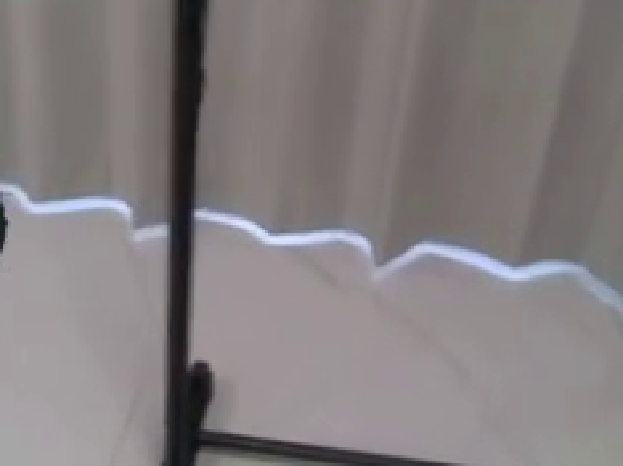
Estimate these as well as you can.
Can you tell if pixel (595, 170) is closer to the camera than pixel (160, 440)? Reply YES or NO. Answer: NO
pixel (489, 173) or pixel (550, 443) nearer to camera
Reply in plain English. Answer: Closer: pixel (550, 443)
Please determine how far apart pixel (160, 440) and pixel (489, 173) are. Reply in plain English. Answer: 71.0 cm or so.
